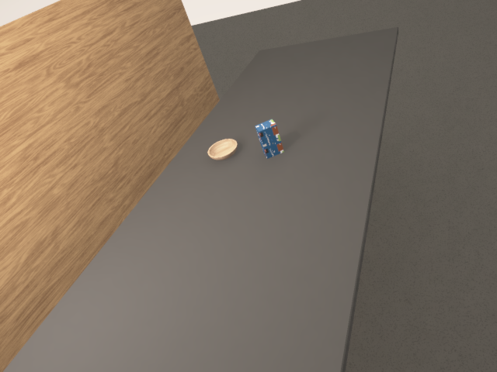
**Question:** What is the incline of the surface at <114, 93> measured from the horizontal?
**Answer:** 90 deg

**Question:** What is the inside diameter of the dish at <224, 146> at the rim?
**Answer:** 82 millimeters

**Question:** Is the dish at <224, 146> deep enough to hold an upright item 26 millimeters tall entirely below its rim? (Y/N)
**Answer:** N

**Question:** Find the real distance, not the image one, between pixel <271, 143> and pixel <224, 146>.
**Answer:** 186 millimeters

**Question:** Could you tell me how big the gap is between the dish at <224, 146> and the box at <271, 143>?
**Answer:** 79 millimeters

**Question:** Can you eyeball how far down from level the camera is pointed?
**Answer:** 38 deg

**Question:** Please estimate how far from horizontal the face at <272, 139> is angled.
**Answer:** 90 deg

